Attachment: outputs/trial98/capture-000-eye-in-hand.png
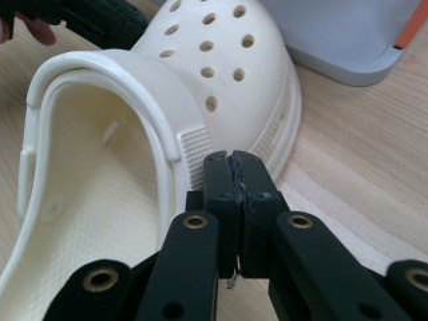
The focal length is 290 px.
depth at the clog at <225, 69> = 139 mm
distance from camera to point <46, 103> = 122 mm
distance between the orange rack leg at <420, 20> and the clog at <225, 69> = 133 mm
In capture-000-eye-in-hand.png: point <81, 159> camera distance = 166 mm
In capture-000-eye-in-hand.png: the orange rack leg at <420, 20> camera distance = 179 mm
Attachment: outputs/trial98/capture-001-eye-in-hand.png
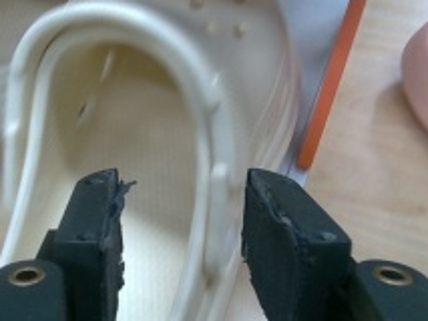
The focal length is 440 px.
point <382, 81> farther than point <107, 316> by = 216 mm
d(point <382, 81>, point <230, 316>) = 178 mm
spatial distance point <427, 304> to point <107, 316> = 50 mm
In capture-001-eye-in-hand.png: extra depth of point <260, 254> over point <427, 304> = 26 mm
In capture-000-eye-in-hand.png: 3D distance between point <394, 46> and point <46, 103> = 207 mm
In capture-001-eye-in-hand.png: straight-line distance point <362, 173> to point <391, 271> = 179 mm
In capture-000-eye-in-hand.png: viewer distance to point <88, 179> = 175 mm
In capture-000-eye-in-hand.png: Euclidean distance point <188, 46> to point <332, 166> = 109 mm
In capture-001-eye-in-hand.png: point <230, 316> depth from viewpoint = 200 mm
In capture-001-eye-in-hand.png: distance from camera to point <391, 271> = 76 mm
